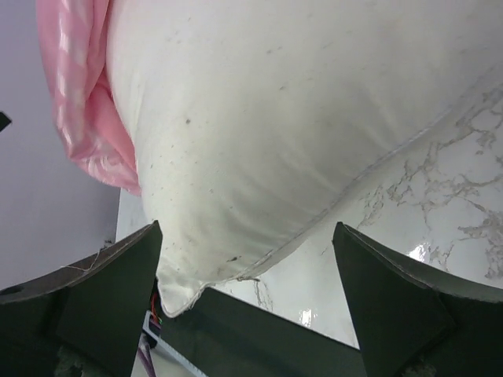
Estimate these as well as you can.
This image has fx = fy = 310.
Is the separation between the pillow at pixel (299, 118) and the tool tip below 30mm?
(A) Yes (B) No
B
